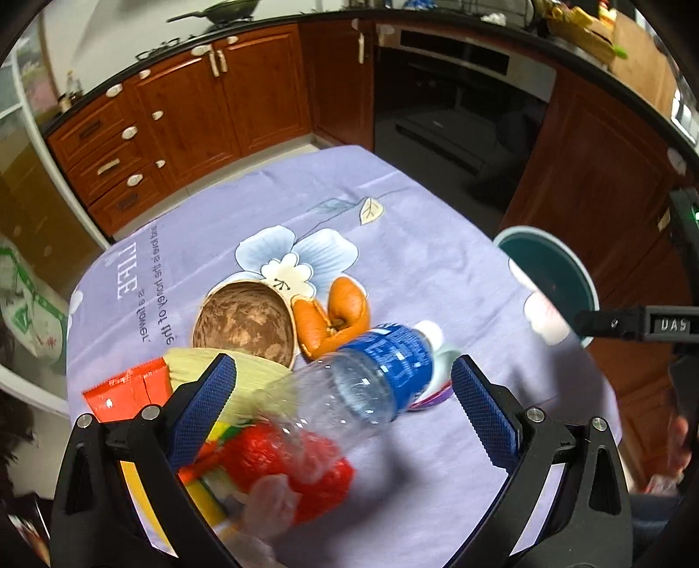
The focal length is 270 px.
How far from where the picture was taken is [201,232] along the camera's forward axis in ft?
1.077

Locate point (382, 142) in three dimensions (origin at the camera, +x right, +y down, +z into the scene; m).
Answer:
(0.160, -0.547, 0.926)

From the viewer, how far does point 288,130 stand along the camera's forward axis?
1242 mm

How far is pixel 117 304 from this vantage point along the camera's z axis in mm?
267

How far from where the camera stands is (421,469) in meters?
0.170

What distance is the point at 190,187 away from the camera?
1.135 metres

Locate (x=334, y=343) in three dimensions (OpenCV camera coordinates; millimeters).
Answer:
(-5, 46, 203)

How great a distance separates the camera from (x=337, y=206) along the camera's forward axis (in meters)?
0.338

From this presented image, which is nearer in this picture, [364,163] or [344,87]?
[364,163]

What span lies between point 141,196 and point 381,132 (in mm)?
1125

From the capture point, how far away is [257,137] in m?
1.171

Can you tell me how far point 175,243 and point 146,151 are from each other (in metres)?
0.987

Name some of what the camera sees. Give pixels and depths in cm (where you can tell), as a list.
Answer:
- water bottle [371, 380]
- table [415, 245]: 29.5 cm

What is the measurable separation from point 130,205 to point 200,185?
0.383 metres

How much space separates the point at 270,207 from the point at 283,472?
12.26 inches

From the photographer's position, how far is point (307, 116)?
122.7cm

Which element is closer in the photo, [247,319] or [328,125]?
[247,319]
